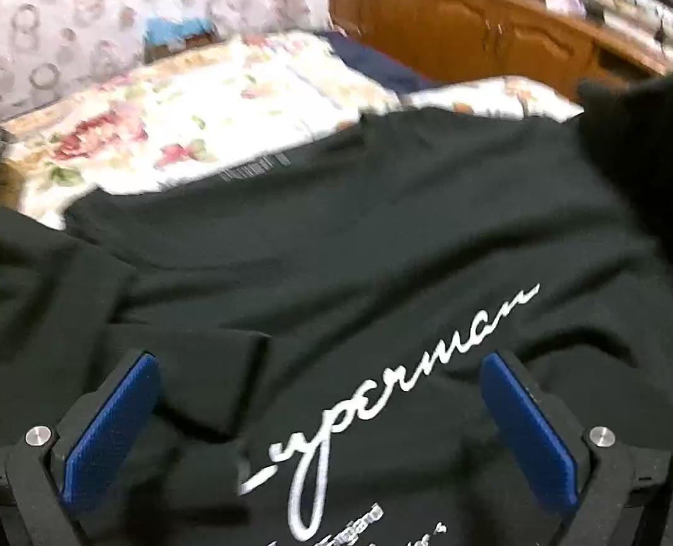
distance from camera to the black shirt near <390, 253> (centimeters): 19.3
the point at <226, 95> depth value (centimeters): 80.5
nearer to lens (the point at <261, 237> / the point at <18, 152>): point at <261, 237>
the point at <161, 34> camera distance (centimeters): 133.0
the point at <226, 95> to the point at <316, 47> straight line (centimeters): 38.7
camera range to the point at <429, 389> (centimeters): 15.7
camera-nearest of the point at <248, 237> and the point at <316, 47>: point at <248, 237>
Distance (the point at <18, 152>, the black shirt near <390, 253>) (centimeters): 97.5
